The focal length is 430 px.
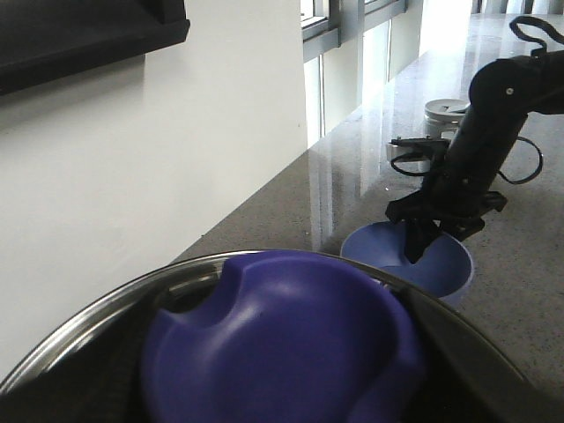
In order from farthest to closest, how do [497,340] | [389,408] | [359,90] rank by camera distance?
[359,90] > [497,340] > [389,408]

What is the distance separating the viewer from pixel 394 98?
46.03 inches

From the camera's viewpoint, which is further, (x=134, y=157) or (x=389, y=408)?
(x=134, y=157)

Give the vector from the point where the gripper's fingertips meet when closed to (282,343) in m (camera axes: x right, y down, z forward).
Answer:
(0.000, 0.001, -0.016)

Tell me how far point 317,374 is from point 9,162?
0.403 meters

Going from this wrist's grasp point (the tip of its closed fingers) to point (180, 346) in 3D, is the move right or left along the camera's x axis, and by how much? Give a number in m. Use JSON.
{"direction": "left", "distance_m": 0.021}

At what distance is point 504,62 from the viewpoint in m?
0.429

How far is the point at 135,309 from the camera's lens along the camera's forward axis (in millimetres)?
100

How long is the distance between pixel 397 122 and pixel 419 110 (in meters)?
0.095

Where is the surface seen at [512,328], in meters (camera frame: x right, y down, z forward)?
(0.257, 0.150, 0.491)

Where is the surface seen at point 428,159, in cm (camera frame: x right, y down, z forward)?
(18.5, -4.4, 55.2)

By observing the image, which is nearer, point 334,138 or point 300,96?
point 300,96

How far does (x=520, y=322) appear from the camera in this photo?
49.7 cm

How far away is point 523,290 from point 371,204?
0.855ft

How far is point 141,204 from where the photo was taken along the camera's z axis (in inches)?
21.65

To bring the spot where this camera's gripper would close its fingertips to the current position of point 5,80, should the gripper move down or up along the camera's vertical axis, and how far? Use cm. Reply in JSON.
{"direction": "up", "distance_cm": 11.9}

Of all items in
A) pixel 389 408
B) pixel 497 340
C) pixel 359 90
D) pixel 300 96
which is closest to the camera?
pixel 389 408

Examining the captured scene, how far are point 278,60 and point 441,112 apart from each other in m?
0.290

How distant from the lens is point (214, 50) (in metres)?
0.606

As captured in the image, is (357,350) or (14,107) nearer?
(357,350)

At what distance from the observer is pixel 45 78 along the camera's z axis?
36.3cm

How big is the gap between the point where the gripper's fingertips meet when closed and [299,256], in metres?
0.017

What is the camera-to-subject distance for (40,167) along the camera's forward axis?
0.425 m

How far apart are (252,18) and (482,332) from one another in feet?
1.726

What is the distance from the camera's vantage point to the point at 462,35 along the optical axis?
5.815 ft

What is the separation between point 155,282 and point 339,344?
10.0 centimetres

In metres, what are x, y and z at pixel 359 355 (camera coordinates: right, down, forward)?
(0.017, 0.036, 0.097)
